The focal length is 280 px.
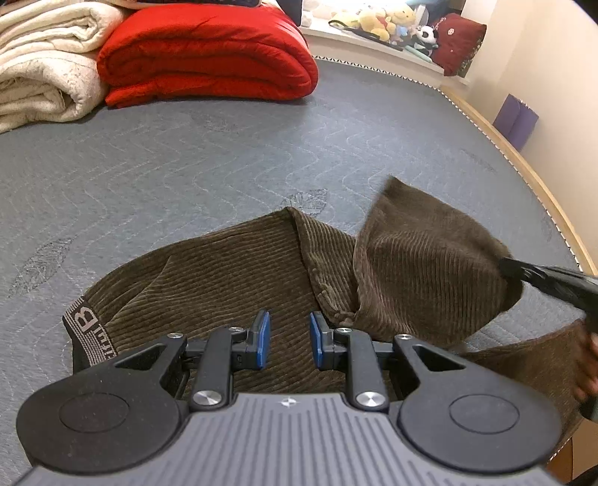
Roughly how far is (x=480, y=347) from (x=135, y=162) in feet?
2.302

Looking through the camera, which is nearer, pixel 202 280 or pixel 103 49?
pixel 202 280

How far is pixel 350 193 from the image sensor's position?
51.6 cm

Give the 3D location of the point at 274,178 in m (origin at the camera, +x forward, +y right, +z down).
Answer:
(0.501, -0.034, -0.129)

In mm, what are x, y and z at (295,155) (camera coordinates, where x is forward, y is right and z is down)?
(555, 6, -193)

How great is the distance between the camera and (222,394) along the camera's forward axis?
0.064 m

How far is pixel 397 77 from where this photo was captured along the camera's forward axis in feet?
3.695

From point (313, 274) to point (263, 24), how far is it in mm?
607

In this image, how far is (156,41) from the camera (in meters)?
0.465

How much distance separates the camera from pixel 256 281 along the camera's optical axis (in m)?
0.357

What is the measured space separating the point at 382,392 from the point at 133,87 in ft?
2.682

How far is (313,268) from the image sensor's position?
1.200 feet

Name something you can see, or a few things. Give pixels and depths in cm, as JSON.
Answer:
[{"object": "grey mattress", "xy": [224, 157], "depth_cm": 51.4}, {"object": "pants", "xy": [232, 277], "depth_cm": 35.4}]

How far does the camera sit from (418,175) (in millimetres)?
609

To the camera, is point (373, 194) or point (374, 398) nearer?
point (374, 398)

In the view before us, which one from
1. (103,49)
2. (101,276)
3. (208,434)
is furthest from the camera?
(103,49)

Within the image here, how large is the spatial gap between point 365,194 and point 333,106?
38.3 centimetres

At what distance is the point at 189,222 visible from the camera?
409 millimetres
